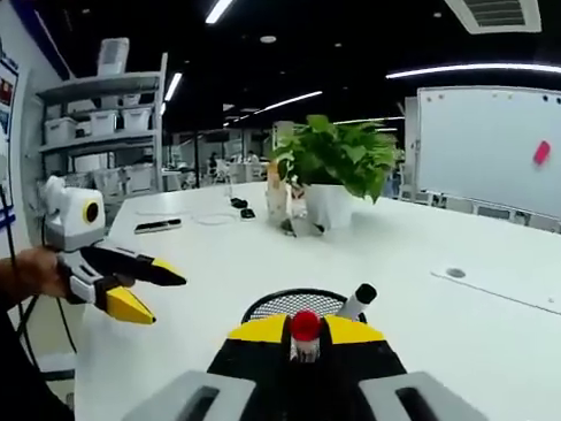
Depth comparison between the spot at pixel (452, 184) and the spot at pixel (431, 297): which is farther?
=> the spot at pixel (452, 184)
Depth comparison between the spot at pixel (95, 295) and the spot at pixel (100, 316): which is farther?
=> the spot at pixel (100, 316)
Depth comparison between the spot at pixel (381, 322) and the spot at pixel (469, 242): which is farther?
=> the spot at pixel (469, 242)
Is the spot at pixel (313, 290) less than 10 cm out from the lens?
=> no
